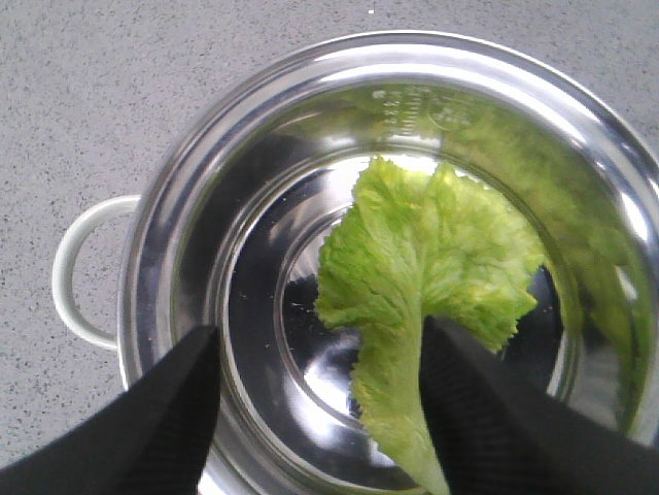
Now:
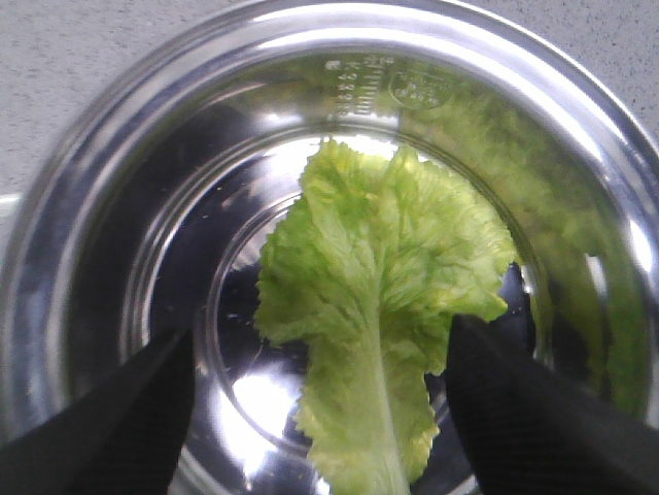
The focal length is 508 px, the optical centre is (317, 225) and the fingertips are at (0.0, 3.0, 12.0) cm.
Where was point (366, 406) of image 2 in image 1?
[409, 380]
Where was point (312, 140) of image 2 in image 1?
[363, 158]
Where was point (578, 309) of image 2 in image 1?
[605, 311]
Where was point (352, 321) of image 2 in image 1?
[397, 309]
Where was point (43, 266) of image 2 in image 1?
[158, 246]
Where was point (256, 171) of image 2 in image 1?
[315, 185]
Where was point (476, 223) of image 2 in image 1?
[509, 230]
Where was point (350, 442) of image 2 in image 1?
[395, 409]
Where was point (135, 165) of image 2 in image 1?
[221, 176]
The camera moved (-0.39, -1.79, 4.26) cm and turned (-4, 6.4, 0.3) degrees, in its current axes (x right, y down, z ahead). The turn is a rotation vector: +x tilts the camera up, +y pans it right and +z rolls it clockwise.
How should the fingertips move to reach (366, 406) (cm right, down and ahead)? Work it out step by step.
Match in image 1: (409, 380)
Lens distortion: small
With the camera's turn undone = (409, 380) rotated by (4, -6.4, -0.3) degrees = (351, 340)
Parallax in y = 340 - 406 = -66 px
Pixels from centre = 340 - 225 = 115 px
Depth = (focal length × move down - pixels from centre × move ahead) / parallax = (508 × (-1.79) - 115 × 4.26) / (-66) = (-909.32 - 489.9) / (-66) = -1399.22 / (-66) = 21.2 cm
Right of the camera = (x - centre x) × depth / focal length = (366 - 317) × 21.2 / 508 = 2.0 cm
Down from the camera = (y - centre y) × depth / focal length = (406 - 225) × 21.2 / 508 = 7.6 cm
From the fingertips = (right, down, depth) - fingertips = (2.0, 7.6, 21.2) - (0.0, 3.0, 12.0) = (2.0, 4.6, 9.2) cm
Between the fingers? no
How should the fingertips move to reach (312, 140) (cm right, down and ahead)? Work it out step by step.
Match in image 1: (363, 158)
Lens distortion: small
With the camera's turn undone = (363, 158) rotated by (4, -6.4, -0.3) degrees = (306, 122)
Parallax in y = 122 - 140 = -18 px
Pixels from centre = 122 - 225 = -103 px
Depth = (focal length × move down - pixels from centre × move ahead) / parallax = (508 × (-1.79) - (-103) × 4.26) / (-18) = (-909.32 - (-438.78)) / (-18) = -470.54 / (-18) = 26.1 cm
Right of the camera = (x - centre x) × depth / focal length = (312 - 317) × 26.1 / 508 = -0.3 cm
Down from the camera = (y - centre y) × depth / focal length = (140 - 225) × 26.1 / 508 = -4.4 cm
From the fingertips = (right, down, depth) - fingertips = (-0.3, -4.4, 26.1) - (0.0, 3.0, 12.0) = (-0.3, -7.4, 14.1) cm
Between the fingers? no
